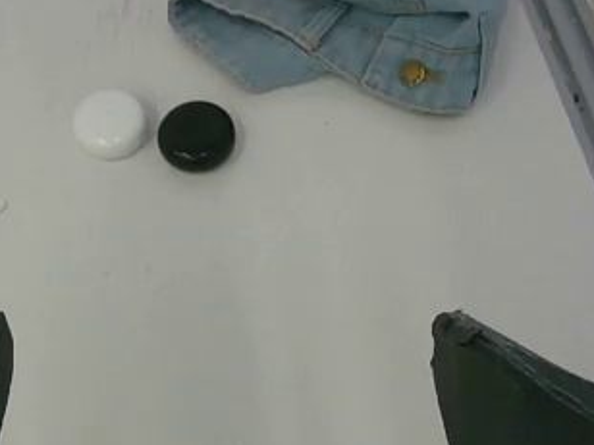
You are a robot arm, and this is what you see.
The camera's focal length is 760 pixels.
Relative to the camera, the black round case near <197, 137> sits at a depth of 18.3 inches.
The distance separating the black round case near <197, 137> and the white round case near <112, 122> is roughly 2.3 inches.
Of the spot at pixel <91, 27> and the spot at pixel <294, 413>, the one farther from the camera is the spot at pixel <91, 27>.
The white round case near <112, 122> appears at a camera distance of 18.7 inches.
The distance from the camera to the spot at pixel <307, 359> is 16.4 inches.
